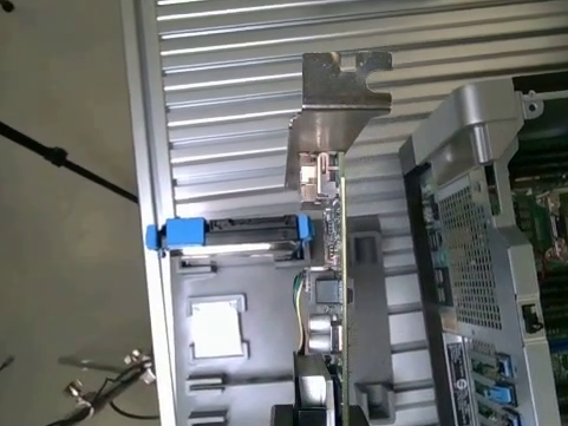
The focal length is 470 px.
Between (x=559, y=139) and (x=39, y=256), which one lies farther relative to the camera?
(x=39, y=256)

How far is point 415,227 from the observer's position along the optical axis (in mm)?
471

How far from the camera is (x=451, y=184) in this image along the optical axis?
1.309 feet

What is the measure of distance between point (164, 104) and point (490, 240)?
0.352 meters

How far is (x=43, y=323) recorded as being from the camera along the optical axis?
1273mm

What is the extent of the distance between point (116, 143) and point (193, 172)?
964 millimetres

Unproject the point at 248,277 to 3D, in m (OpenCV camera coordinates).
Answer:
(-0.036, 0.066, 0.467)

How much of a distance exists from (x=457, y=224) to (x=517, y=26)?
10.69 inches

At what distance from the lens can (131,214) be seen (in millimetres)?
1329

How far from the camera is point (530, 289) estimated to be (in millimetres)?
308

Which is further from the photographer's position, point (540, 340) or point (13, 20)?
point (13, 20)

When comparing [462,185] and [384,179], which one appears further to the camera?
[384,179]

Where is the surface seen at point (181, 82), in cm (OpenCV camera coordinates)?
(-11.1, -14.0, 51.0)

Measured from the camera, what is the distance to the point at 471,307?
0.383m

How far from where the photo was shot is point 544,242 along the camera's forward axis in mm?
464

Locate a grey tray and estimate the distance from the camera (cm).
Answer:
[260,347], 45.7 cm

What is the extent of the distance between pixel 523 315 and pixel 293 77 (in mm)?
332

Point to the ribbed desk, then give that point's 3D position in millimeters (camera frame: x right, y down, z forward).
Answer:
[236,76], at (-51, -147, 511)

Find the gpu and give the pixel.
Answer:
[333, 276]

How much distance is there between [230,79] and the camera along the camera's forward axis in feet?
1.674

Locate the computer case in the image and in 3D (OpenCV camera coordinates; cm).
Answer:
(472, 253), at (15.2, 3.2, 37.1)
